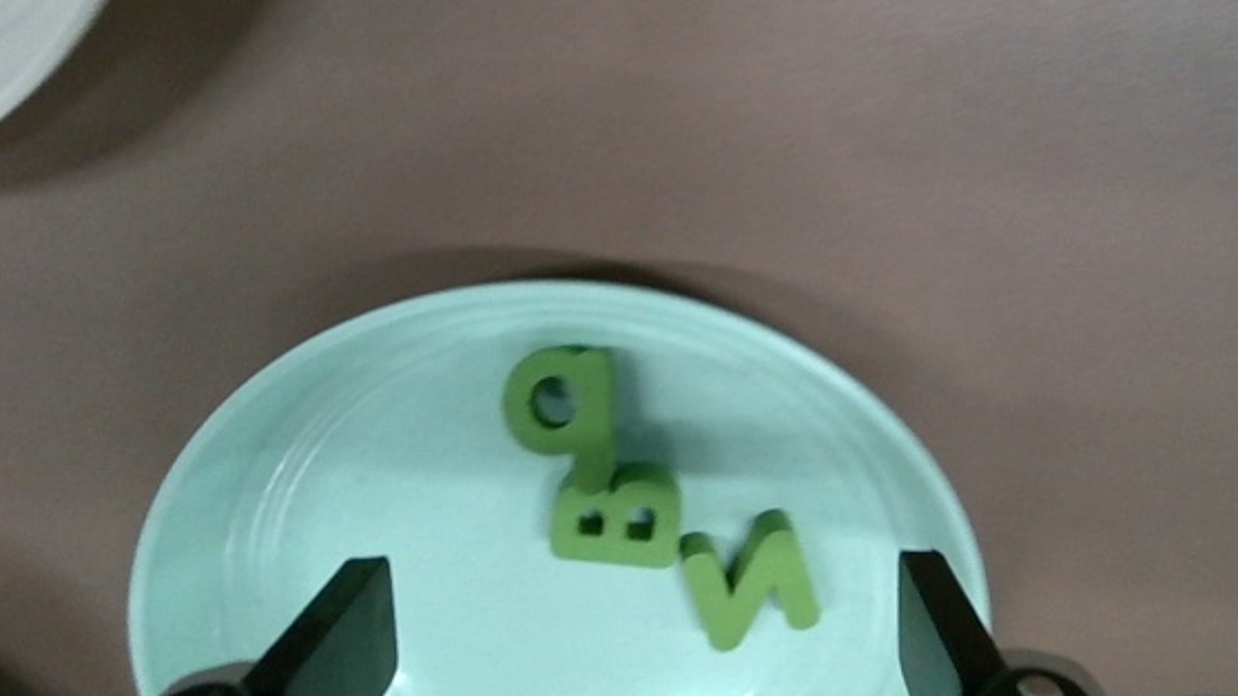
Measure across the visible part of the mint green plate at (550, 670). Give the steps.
Real span ≈ 18.3 cm
Edges: (145, 531), (971, 531)
Apparent span = 971 − 145 = 826 px
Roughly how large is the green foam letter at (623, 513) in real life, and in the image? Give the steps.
Real span ≈ 2.9 cm
Edges: (555, 508), (679, 518)
Apparent span = √((679 − 555)² + (518 − 508)²) = 124 px
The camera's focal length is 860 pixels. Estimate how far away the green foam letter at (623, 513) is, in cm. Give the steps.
Depth = focal length × real span / apparent span = 860 × 2.9 / 124 = 20.1 cm
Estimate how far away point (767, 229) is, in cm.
19.8
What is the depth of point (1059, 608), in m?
0.234
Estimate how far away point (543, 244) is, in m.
0.197
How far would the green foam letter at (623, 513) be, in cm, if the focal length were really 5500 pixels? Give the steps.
Depth = focal length × real span / apparent span = 5500 × 2.9 / 124 = 128.6 cm
